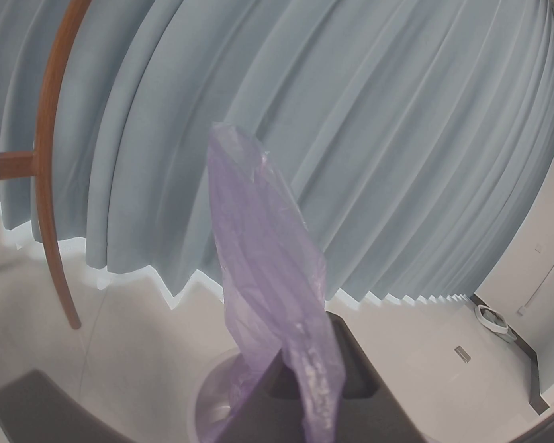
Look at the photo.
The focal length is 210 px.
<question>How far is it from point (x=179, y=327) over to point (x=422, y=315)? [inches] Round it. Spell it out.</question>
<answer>Forty-nine inches</answer>
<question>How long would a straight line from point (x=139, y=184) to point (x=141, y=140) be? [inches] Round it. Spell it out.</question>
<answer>Four inches</answer>
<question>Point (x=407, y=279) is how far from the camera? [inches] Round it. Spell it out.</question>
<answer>Thirty-seven inches</answer>
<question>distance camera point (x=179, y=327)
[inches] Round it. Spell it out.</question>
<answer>Twenty inches</answer>
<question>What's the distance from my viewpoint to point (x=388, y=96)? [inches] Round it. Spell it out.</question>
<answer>Seventeen inches</answer>
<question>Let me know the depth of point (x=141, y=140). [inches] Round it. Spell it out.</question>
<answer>Fifteen inches</answer>
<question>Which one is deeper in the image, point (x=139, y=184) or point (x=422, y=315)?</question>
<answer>Point (x=422, y=315)</answer>
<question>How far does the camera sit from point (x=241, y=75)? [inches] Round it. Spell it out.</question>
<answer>Fourteen inches</answer>
